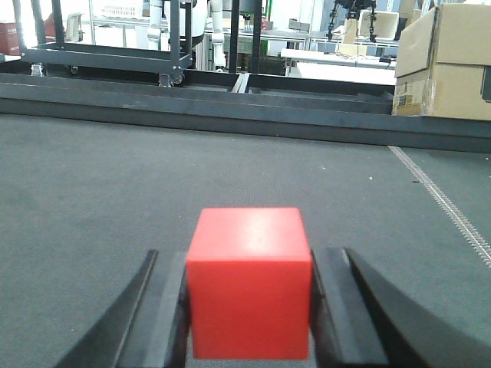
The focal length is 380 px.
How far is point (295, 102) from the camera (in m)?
1.162
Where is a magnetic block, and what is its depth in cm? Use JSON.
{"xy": [249, 280], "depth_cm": 10.4}
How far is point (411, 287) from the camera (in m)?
0.467
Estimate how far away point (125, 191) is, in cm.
64.9
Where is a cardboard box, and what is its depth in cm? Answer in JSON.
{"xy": [449, 62], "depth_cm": 85.1}
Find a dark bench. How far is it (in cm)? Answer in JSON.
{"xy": [116, 176], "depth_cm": 69.9}
